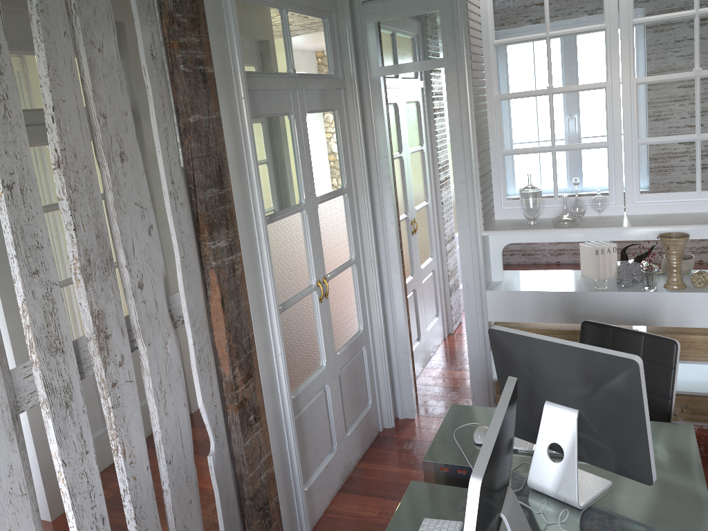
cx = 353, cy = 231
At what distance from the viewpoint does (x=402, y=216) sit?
431cm

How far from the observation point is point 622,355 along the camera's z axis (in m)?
1.65

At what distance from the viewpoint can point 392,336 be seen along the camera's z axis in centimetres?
381

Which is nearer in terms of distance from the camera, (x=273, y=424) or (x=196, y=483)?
(x=196, y=483)

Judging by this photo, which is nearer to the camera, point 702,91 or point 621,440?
point 621,440

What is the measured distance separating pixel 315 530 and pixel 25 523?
1.68m

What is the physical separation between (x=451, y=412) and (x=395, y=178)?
5.76 feet

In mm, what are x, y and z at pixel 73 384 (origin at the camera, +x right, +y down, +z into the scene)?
(-782, 426, 1709)

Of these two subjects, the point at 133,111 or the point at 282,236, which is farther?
the point at 133,111

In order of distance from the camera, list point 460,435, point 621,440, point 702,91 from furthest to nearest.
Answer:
point 702,91
point 460,435
point 621,440

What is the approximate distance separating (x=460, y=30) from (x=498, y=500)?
8.39ft

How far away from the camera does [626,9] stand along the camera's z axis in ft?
10.7

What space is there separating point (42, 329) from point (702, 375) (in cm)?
331

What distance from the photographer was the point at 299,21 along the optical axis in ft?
9.93

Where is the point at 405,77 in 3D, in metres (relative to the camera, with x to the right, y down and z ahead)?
(0.38, -1.12, 4.47)

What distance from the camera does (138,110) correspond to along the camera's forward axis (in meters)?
3.95

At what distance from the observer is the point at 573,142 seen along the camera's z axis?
3517 mm

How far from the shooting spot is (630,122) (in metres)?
3.35

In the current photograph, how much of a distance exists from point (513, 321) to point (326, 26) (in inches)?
76.8

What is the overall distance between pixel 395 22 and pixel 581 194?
1.46 m

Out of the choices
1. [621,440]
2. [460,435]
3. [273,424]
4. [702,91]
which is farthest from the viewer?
[702,91]

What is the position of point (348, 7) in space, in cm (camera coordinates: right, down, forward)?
(-3, -123, 337)

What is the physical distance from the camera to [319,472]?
305 cm
